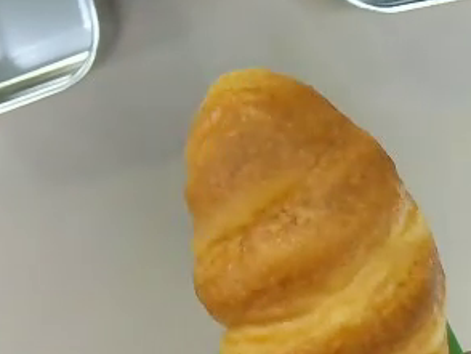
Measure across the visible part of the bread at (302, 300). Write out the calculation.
Actual size ≈ 4.6 cm
Opposite edges: (209, 311), (443, 285)
Size in pixels = √((443 - 209)² + (311 - 285)²) = 235 px
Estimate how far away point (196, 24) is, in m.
0.316
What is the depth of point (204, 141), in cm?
10.7
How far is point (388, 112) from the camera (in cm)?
33.0
